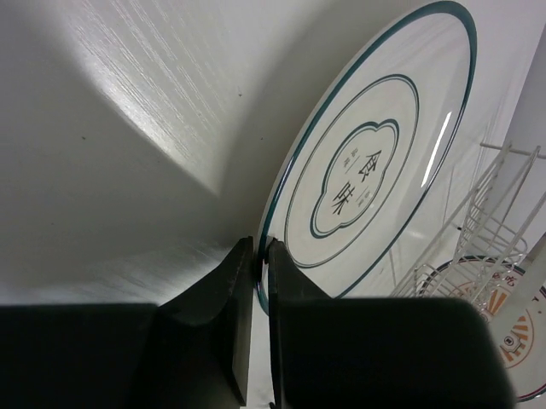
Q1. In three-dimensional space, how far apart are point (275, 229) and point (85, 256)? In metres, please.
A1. ~0.083 m

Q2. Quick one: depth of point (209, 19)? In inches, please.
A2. I'd say 3.5 in.

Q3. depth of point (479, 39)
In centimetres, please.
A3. Somewhere near 21.9 cm.

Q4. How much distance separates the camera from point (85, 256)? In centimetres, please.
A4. Depth: 9.9 cm.

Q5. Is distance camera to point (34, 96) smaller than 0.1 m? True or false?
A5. true

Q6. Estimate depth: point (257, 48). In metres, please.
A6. Its depth is about 0.103 m.

